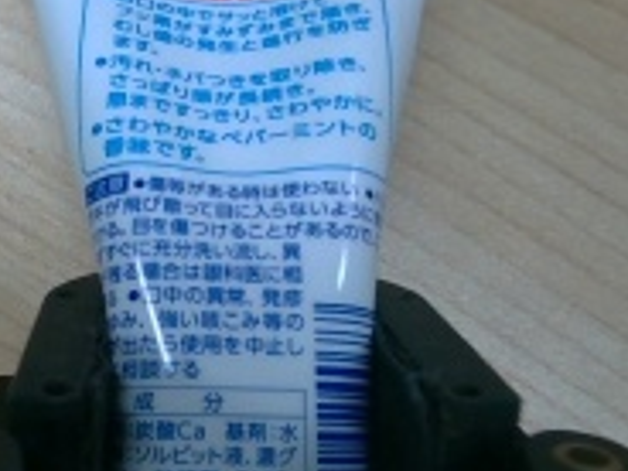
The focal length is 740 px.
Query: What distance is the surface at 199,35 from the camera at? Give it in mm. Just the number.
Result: 87
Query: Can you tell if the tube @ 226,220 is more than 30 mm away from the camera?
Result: Yes
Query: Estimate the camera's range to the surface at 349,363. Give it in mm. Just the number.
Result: 80
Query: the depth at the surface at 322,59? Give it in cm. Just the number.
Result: 8.7
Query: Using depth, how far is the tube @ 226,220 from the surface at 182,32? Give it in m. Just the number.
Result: 0.024
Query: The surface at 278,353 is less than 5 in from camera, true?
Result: Yes
